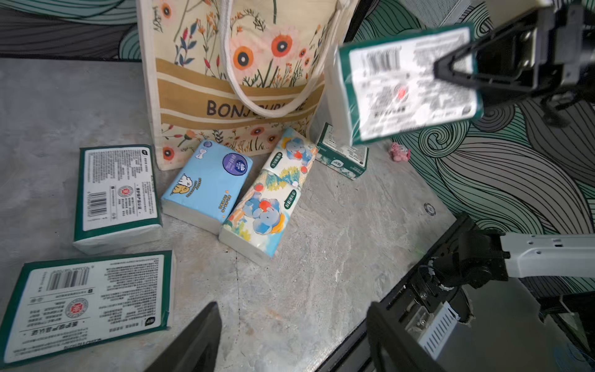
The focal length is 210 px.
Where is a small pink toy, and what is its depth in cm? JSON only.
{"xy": [399, 152], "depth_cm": 68.4}
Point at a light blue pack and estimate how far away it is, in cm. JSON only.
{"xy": [205, 186], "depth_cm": 33.8}
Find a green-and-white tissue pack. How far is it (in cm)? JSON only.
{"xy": [408, 83], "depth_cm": 22.0}
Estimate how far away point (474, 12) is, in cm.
57.4
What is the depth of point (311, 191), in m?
0.490
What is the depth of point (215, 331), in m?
0.086
